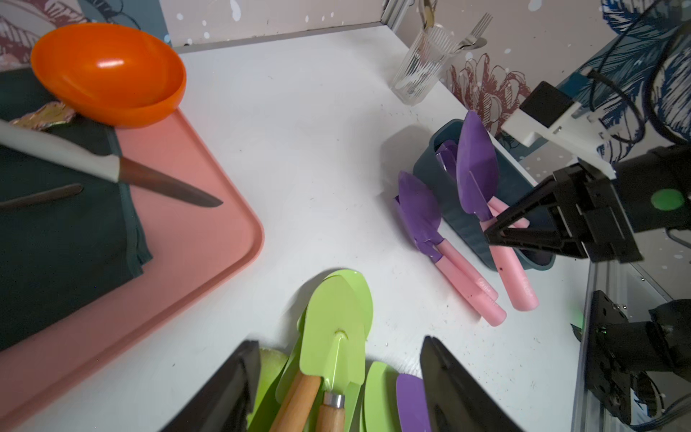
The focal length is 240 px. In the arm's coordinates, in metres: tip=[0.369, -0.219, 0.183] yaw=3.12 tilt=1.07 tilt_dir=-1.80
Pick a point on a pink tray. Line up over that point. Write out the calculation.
Pink tray: at (205, 243)
Going straight down, the gripper lands at: (280, 363)
Offset right in the picture: about -0.087 m
Offset up in the picture: about 0.097 m
Picture right, in the arm's axes = (cos(yaw), sin(yaw)) = (cos(3.12), sin(3.12)) = (-1.000, 0.022)
Picture up, in the arm's axes = (-sin(yaw), cos(yaw)) = (-0.022, -1.000)
Move = offset right * picture right + offset up * picture up = -0.087 * (-1.000, 0.022) + 0.097 * (-0.022, -1.000) = (0.085, -0.099) m
Target = tip + move = (0.369, -0.219) + (0.085, -0.099) = (0.454, -0.318) m
Length of the move = sqrt(0.085^2 + (-0.099)^2) = 0.130 m
Lined up already (within 0.02 m)? 0.130 >= 0.02, so no
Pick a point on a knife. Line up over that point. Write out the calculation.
Knife: at (116, 173)
Going straight down, the gripper lands at: (280, 363)
Offset right in the picture: about -0.176 m
Offset up in the picture: about 0.146 m
Picture right, in the arm's axes = (cos(yaw), sin(yaw)) = (cos(3.12), sin(3.12)) = (-1.000, 0.022)
Picture up, in the arm's axes = (-sin(yaw), cos(yaw)) = (-0.022, -1.000)
Move = offset right * picture right + offset up * picture up = -0.176 * (-1.000, 0.022) + 0.146 * (-0.022, -1.000) = (0.173, -0.150) m
Target = tip + move = (0.369, -0.219) + (0.173, -0.150) = (0.542, -0.369) m
Length of the move = sqrt(0.173^2 + (-0.150)^2) = 0.229 m
Lined up already (within 0.02 m)? 0.229 >= 0.02, so no
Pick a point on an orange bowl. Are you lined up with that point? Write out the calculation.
Orange bowl: at (106, 68)
Going straight down, the gripper lands at: (280, 363)
Offset right in the picture: about -0.218 m
Offset up in the picture: about 0.247 m
Picture right, in the arm's axes = (cos(yaw), sin(yaw)) = (cos(3.12), sin(3.12)) = (-1.000, 0.022)
Picture up, in the arm's axes = (-sin(yaw), cos(yaw)) = (-0.022, -1.000)
Move = offset right * picture right + offset up * picture up = -0.218 * (-1.000, 0.022) + 0.247 * (-0.022, -1.000) = (0.213, -0.252) m
Target = tip + move = (0.369, -0.219) + (0.213, -0.252) = (0.582, -0.471) m
Length of the move = sqrt(0.213^2 + (-0.252)^2) = 0.330 m
Lined up (within 0.02 m)? 0.330 >= 0.02, so no
